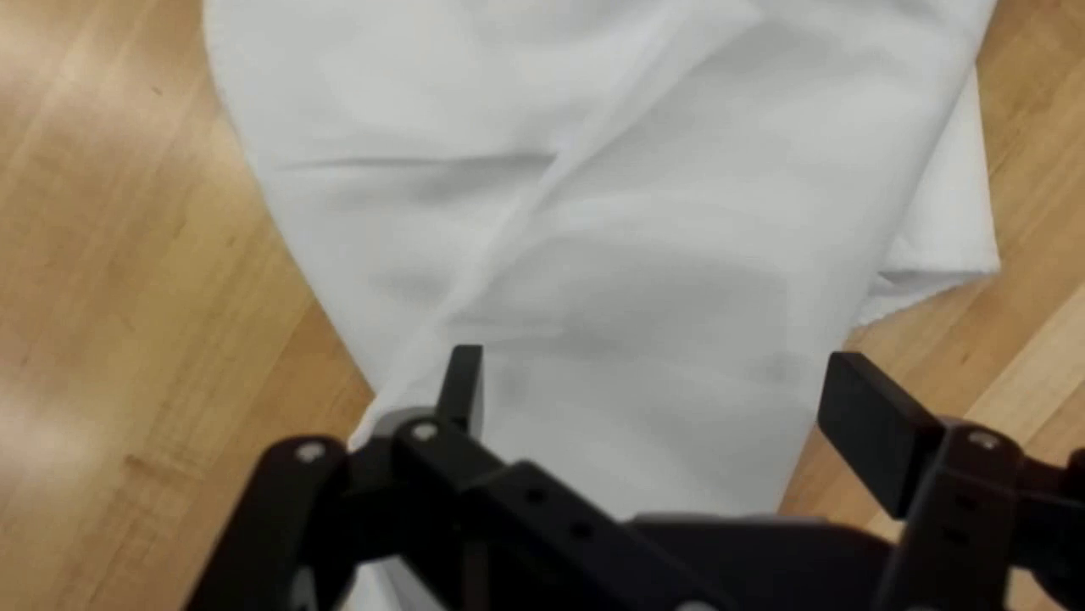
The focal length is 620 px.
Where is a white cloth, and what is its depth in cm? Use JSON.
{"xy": [627, 238], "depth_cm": 16.7}
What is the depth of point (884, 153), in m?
0.164
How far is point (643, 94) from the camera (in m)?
0.162
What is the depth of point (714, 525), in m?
0.093
